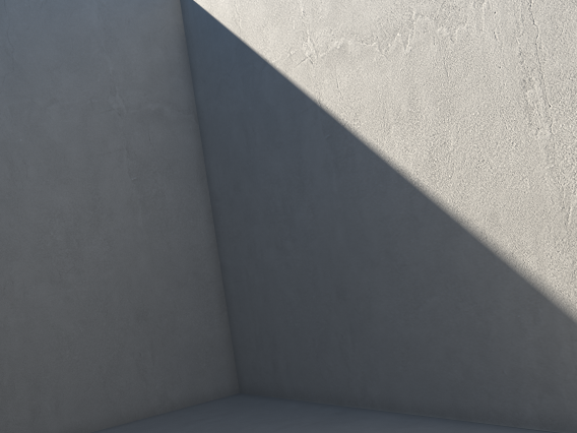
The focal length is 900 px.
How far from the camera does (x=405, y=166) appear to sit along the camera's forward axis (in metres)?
4.46

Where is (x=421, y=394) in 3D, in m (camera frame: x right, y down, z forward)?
(0.67, 0.90, 4.56)

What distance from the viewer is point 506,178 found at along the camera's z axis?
396cm

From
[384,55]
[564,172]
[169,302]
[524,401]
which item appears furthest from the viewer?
[169,302]

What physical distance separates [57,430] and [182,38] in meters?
2.66

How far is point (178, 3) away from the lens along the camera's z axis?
19.7ft

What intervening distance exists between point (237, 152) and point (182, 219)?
0.59 meters

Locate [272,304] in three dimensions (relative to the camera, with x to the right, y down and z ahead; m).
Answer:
(-0.10, 0.54, 5.54)

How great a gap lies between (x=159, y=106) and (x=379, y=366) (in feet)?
7.47

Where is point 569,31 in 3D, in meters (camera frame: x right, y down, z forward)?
(1.11, -0.73, 3.62)

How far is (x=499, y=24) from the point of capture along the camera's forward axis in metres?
3.90

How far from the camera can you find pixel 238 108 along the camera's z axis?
18.4 ft

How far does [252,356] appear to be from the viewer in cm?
580

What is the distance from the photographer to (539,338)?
12.9 ft

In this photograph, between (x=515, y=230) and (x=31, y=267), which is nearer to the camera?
(x=515, y=230)

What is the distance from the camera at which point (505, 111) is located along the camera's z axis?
155 inches

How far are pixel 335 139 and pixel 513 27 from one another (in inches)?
51.2

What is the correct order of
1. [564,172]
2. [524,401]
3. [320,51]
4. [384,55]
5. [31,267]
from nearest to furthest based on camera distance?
[564,172], [524,401], [384,55], [320,51], [31,267]

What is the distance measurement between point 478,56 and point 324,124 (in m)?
1.14

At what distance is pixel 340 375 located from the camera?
5073mm

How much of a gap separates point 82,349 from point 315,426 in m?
1.59

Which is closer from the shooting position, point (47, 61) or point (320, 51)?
point (320, 51)

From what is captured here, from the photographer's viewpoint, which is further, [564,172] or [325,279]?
[325,279]
